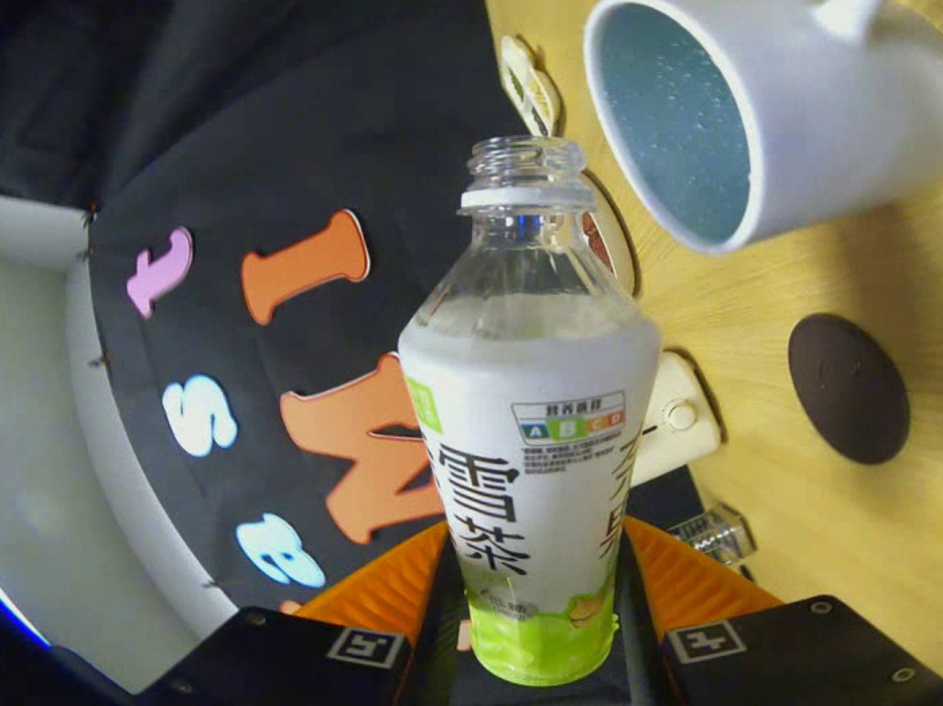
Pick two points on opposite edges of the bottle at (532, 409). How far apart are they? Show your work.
Physical size ≈ 4.9 cm
Endpoints: (424, 437), (652, 380)
Apparent size = √((652 − 424)² + (437 − 380)²) = 235 px
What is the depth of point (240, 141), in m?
0.816
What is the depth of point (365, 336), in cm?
74.7
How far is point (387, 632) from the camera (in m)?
0.069
